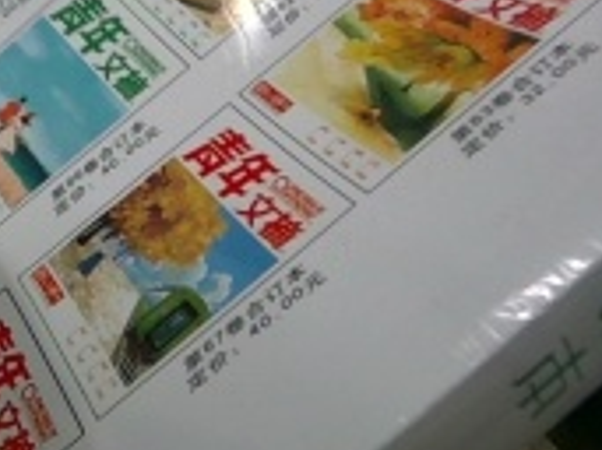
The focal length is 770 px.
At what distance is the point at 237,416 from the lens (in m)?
0.080

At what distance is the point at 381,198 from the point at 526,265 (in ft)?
0.052

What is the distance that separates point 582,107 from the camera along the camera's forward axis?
0.278 feet

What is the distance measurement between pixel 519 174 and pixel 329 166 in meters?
0.019

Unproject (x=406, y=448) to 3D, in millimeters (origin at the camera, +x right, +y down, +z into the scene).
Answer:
(10, 21, 78)

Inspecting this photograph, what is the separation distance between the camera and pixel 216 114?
0.093 meters

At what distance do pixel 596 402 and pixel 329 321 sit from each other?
0.032 meters

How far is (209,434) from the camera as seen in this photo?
0.079 m

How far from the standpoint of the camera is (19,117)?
0.325 feet

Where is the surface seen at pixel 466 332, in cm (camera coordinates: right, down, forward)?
(1.5, 1.0, 7.8)

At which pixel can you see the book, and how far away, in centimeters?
(100, 40), 10.1 centimeters

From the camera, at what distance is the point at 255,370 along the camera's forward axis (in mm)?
81

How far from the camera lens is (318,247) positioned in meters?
0.085

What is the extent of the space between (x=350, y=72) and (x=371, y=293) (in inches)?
1.07

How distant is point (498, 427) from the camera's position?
0.083m
